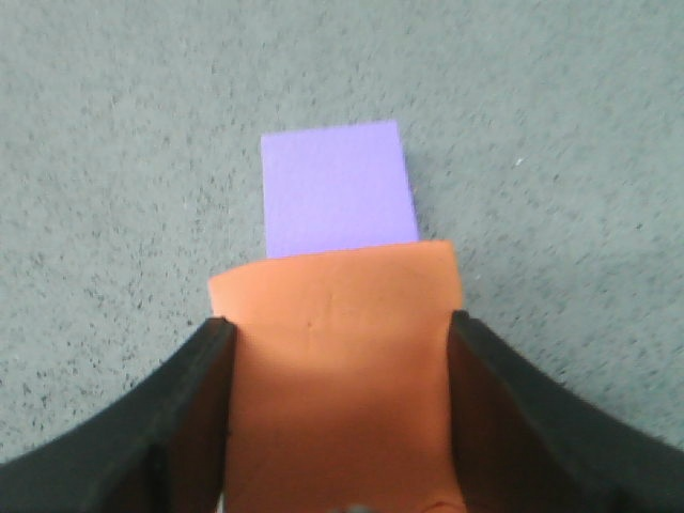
**Question:** Distance of the spot at column 214, row 31 from the lens in centimetres? A rough figure will do.
**Answer:** Roughly 34 centimetres

**Question:** What's the camera depth reading for the spot at column 378, row 314 in centimetres? A rough figure will do.
**Answer:** Roughly 12 centimetres

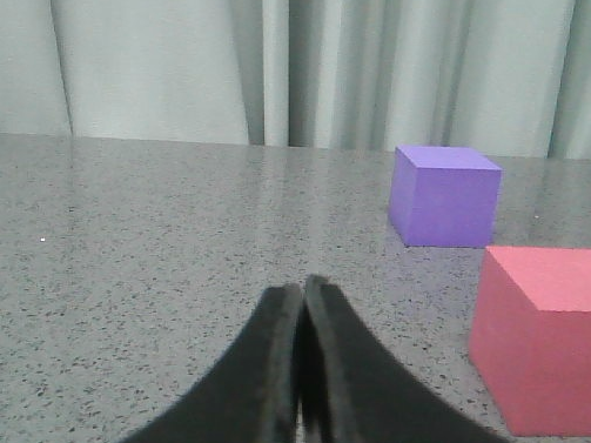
**Question:** Distance of the spot at column 324, row 217 from the lens in centimetres? A rough figure will do.
**Answer:** Roughly 46 centimetres

**Question:** What's the camera depth reading for the spot at column 239, row 309 in centimetres? A rough figure will do.
**Answer:** Roughly 32 centimetres

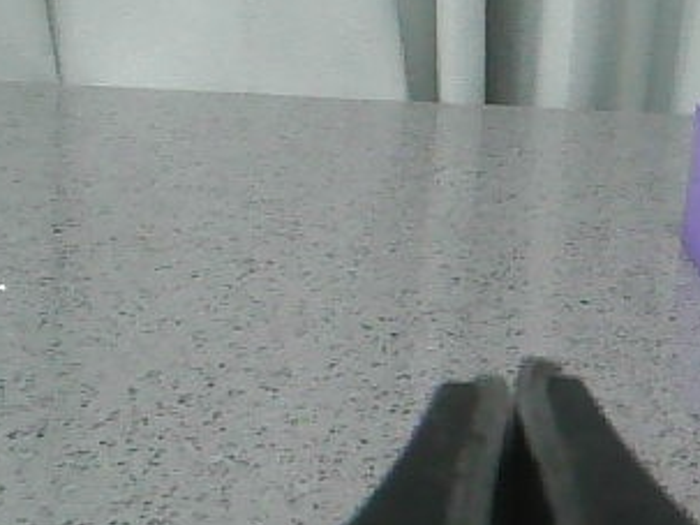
**Question:** Distance of the spot at column 10, row 398 from the lens in centimetres? A rough figure will do.
**Answer:** Roughly 34 centimetres

**Question:** What's the camera depth reading for the spot at column 474, row 500 in centimetres? A rough figure will do.
**Answer:** Roughly 9 centimetres

